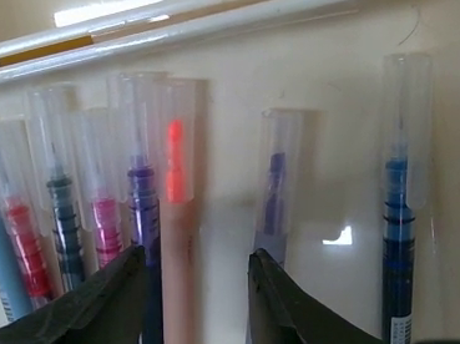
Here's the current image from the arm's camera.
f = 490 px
Does the TCP fall short of the orange pen after 0.42 inches along its heading? Return a boolean. true
